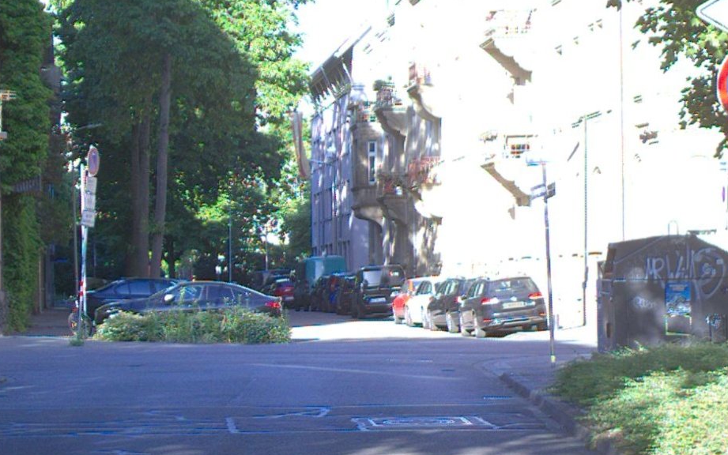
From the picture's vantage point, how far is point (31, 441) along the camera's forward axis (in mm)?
25156

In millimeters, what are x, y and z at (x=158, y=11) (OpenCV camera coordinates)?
(-5907, -6182, 78169)

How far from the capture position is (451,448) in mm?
23788

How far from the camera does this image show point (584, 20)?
74.5 m

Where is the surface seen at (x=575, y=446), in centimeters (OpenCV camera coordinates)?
(188, 193, 2396)

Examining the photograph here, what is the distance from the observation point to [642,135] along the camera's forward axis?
65172 mm

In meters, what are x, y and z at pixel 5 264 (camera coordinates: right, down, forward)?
(-7.80, 0.79, 59.02)

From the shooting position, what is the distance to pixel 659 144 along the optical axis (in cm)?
6384

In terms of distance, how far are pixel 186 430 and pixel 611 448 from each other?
4712mm

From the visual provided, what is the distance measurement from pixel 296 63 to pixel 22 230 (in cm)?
1872

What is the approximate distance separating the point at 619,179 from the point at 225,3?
1604 centimetres

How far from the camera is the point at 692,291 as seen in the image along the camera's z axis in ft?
106

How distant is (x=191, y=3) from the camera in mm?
78173

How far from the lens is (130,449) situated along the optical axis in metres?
23.7

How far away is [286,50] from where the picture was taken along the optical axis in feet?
261
